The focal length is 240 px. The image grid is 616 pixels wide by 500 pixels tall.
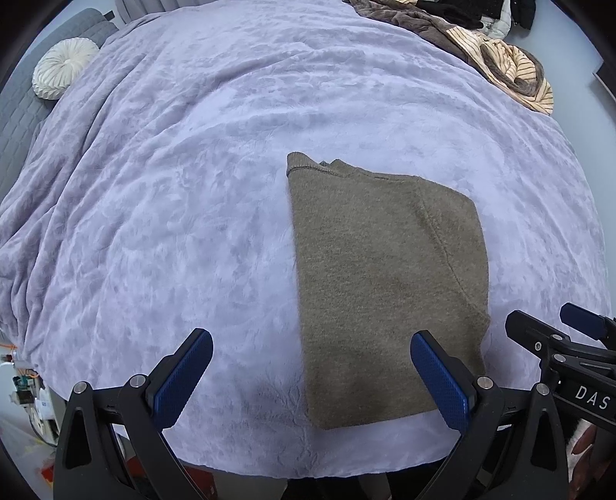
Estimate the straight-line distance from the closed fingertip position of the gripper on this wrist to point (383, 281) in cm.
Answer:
11.9

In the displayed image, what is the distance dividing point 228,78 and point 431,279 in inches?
20.57

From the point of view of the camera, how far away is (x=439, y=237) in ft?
0.770

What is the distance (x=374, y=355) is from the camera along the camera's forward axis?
20.8cm

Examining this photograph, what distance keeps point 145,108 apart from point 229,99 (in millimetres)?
242

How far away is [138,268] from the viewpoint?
282 millimetres

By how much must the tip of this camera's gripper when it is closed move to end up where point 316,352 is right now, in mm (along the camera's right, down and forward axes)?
(7, 53, 91)

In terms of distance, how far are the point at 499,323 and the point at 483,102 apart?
45.8 centimetres

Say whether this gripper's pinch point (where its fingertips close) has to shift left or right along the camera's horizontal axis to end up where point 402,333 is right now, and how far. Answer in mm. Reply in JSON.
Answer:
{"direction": "right", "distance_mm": 91}

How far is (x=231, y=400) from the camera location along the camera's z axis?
233 millimetres

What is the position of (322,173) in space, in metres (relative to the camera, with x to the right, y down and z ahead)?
(0.015, -0.103, 0.264)

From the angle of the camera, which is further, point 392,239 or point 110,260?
point 110,260

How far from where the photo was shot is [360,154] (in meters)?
0.315

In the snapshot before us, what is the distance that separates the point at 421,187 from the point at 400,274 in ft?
0.398

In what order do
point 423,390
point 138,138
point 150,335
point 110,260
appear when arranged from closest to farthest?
point 423,390
point 150,335
point 110,260
point 138,138

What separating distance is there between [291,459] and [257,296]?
0.206 meters

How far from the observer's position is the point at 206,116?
348mm

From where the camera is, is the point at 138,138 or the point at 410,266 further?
the point at 138,138

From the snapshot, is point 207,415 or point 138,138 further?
point 138,138

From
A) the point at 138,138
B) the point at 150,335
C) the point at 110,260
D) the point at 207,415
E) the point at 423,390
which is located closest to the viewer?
the point at 423,390

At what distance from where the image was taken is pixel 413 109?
328mm

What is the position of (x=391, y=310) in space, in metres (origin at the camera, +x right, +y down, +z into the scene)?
(0.080, 0.048, 0.219)

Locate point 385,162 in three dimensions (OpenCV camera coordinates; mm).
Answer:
(109, -143, 309)

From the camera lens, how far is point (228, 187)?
30.6 centimetres

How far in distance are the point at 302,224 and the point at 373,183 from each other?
0.346 ft

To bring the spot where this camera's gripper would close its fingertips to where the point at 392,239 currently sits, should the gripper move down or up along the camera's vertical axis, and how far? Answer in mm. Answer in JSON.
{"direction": "up", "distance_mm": 59}

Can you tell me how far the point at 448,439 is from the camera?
0.667 feet
